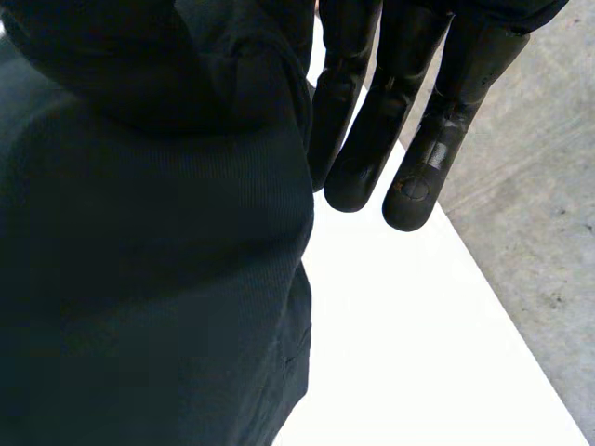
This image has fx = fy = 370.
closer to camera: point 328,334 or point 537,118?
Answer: point 328,334
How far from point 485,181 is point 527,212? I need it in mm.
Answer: 84 mm
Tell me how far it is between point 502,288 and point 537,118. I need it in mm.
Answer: 285 mm
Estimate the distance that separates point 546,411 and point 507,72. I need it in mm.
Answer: 535 mm
